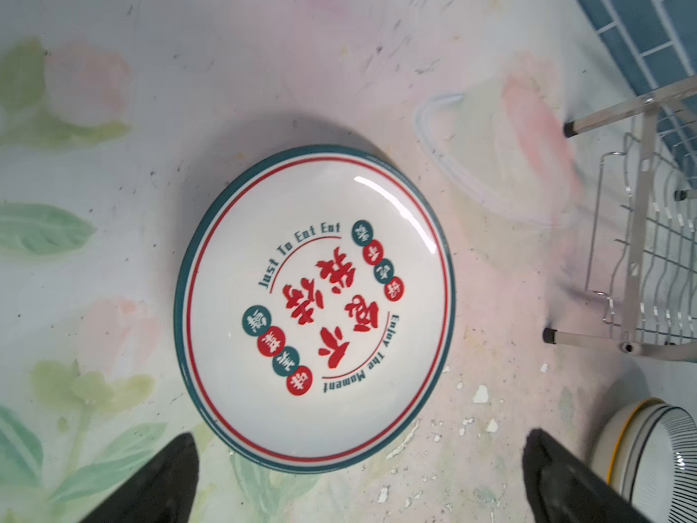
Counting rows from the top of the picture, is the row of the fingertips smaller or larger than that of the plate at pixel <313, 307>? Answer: Larger
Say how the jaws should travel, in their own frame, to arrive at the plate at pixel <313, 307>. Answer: Left 3.3 centimetres / down 5.1 centimetres / forward 12.6 centimetres
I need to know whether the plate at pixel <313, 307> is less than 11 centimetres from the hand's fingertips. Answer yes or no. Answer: No
